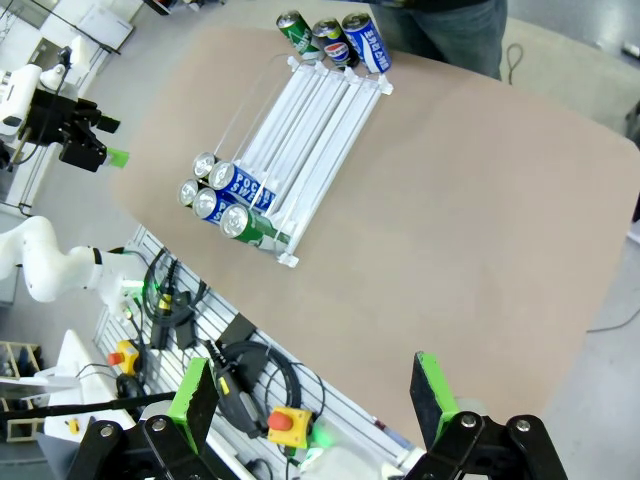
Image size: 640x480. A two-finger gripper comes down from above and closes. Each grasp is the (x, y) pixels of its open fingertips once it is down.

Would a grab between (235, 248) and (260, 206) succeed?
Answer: Yes

